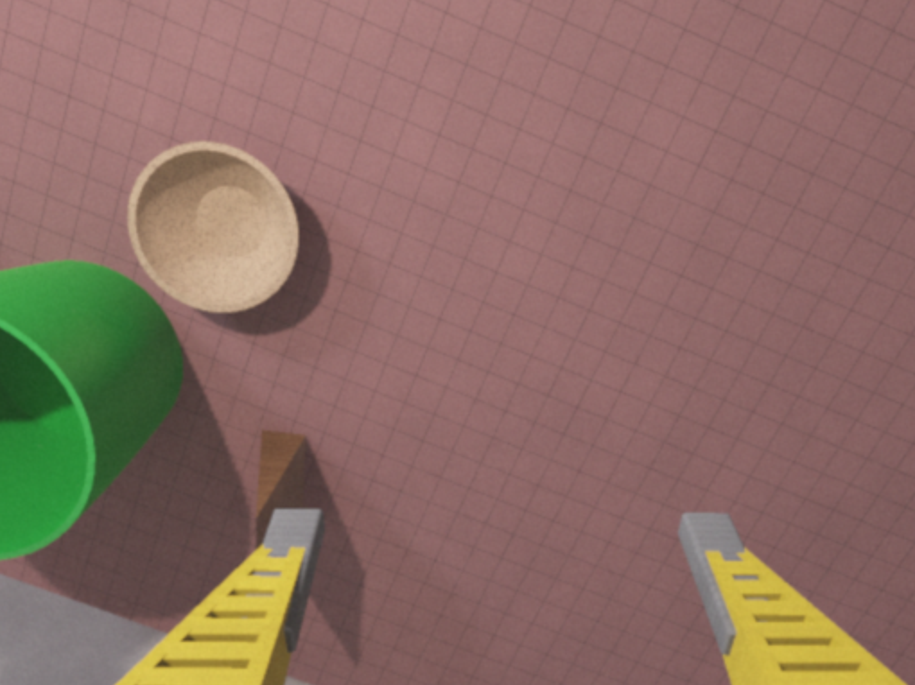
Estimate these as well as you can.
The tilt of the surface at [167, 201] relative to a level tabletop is 47 degrees.
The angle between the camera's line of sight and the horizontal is 70 degrees.
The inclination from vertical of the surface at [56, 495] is 4 degrees.
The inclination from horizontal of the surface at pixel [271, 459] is 90 degrees.
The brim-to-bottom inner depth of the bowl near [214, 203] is 29 mm.
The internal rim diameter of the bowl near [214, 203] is 96 mm.
